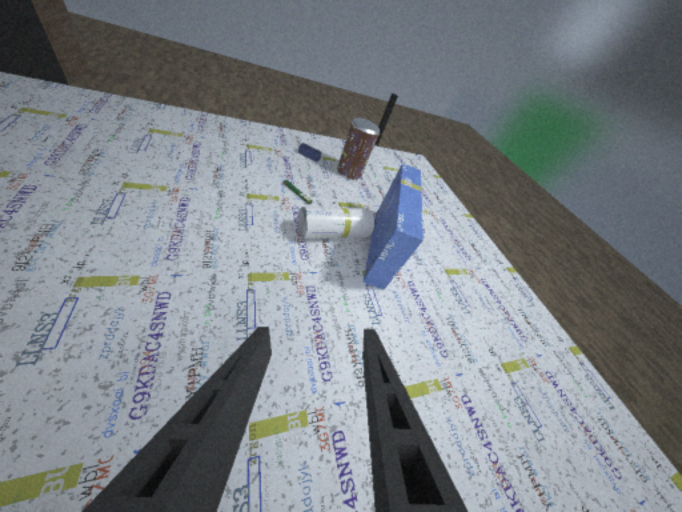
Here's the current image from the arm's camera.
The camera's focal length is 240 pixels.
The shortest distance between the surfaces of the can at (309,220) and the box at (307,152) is 22 cm.
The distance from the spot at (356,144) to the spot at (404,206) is 25 cm.
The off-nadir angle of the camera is 44 degrees.
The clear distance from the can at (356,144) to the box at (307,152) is 5 cm.
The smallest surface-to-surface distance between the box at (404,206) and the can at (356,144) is 12 cm.
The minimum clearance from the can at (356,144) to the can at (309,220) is 16 cm.
